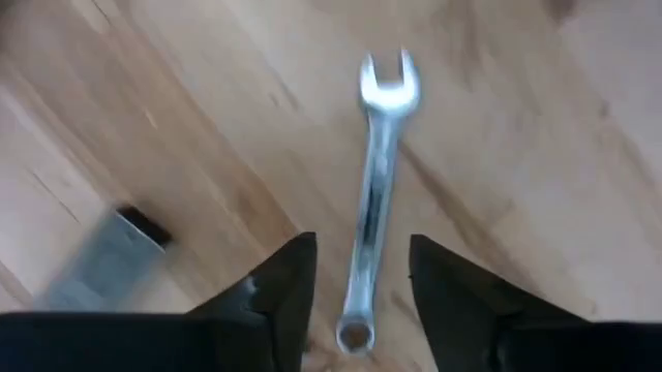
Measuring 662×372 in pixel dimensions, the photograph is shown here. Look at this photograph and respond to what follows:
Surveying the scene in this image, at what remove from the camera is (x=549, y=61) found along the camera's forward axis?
12.2 centimetres

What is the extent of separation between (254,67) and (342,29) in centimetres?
3.5

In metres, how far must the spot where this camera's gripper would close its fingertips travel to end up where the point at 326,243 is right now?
0.025

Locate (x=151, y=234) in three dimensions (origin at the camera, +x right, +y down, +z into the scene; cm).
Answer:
(-6.6, 1.7, 12.2)

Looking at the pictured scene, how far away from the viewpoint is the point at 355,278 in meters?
0.133

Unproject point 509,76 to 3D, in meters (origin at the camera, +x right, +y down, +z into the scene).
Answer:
(0.066, -0.041, 0.122)

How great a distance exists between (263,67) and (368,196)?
0.204 ft

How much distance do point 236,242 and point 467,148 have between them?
96mm

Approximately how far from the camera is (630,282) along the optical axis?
132 mm

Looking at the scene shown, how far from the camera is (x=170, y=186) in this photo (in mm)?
128

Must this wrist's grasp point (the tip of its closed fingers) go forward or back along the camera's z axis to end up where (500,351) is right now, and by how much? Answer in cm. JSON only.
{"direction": "back", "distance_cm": 5.0}

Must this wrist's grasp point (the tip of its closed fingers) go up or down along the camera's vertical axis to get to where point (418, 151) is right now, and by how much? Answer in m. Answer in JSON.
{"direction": "up", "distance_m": 0.032}

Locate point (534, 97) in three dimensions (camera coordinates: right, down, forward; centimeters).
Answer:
(7.5, -3.4, 12.3)

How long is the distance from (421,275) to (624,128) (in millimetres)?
102

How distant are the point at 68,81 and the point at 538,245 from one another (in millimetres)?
191

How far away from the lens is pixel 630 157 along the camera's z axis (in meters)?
0.126

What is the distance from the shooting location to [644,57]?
12.1 centimetres

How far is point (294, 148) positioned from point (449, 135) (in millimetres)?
59

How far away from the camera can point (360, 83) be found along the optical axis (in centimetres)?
12.3

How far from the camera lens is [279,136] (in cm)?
12.6

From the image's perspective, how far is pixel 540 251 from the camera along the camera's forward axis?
13.1 cm

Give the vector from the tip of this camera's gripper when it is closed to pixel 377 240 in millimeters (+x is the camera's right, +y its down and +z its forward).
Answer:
(7, 2, 21)
